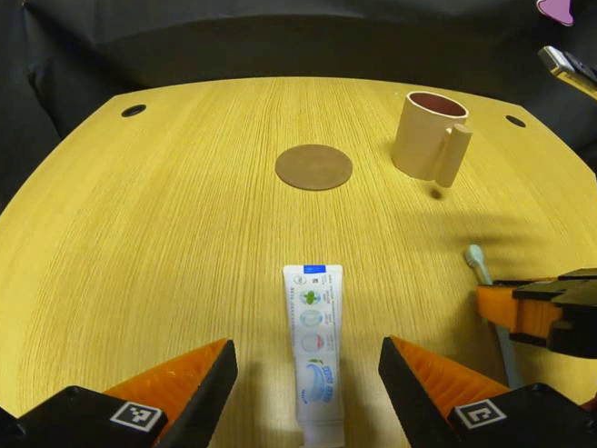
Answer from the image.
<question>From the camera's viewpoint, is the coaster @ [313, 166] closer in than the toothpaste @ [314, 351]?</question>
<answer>No</answer>
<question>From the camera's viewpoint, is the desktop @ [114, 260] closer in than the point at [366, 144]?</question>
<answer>Yes</answer>
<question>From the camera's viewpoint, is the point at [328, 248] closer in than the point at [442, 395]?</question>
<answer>No</answer>
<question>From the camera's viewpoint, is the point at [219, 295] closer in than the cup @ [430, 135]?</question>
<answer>Yes</answer>
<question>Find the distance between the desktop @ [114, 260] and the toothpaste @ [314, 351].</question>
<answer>21.1 cm</answer>
